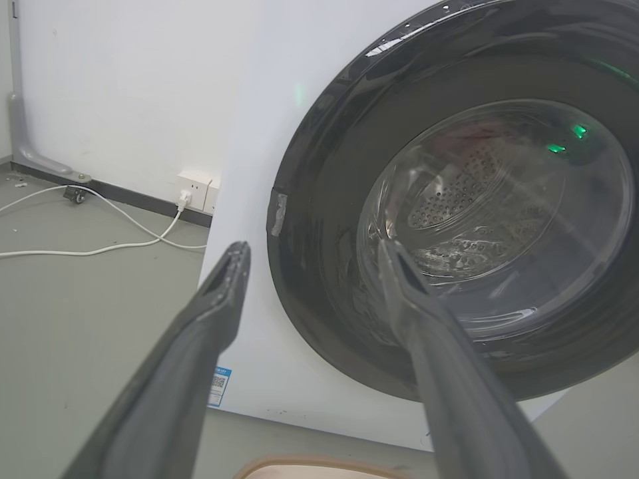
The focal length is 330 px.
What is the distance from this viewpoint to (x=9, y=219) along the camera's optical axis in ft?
2.760

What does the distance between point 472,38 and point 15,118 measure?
3.869ft

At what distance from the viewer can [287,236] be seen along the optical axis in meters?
0.343

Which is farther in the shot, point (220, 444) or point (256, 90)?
point (220, 444)

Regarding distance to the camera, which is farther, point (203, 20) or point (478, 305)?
point (203, 20)

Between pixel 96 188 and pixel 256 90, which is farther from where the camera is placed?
pixel 96 188

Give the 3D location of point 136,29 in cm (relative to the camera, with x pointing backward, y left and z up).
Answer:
(-78.2, 45.7, 52.4)

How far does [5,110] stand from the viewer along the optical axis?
85.4cm

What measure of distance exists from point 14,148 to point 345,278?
1118 millimetres

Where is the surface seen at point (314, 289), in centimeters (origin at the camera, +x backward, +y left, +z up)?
(-38.1, 0.5, -5.8)

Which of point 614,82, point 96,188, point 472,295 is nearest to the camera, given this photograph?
point 614,82

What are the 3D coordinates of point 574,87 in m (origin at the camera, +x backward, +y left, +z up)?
(-0.272, -0.225, 0.134)

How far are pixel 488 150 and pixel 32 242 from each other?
1.015 m

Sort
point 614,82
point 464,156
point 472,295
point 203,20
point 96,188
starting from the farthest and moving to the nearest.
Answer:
point 96,188
point 203,20
point 472,295
point 464,156
point 614,82

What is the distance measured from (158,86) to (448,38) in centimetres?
85.0

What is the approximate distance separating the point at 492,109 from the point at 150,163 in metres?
0.979

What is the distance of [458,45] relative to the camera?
0.840 feet

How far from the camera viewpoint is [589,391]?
0.947 m

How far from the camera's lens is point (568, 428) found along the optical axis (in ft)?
2.665

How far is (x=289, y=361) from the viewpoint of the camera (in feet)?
1.638

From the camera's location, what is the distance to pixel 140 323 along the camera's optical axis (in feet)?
2.335

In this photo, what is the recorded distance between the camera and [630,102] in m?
0.270

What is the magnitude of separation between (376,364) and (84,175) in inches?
41.76
